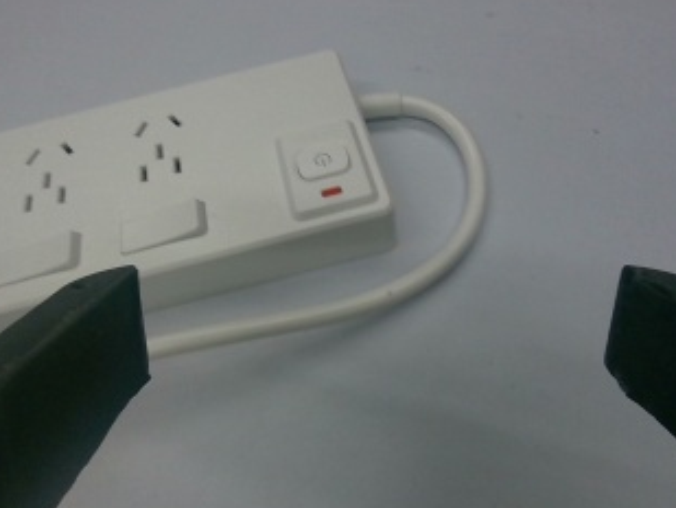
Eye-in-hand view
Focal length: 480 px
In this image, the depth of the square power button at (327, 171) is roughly 163 mm.
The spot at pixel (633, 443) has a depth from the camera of 139 mm.
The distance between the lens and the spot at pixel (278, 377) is 158 mm.
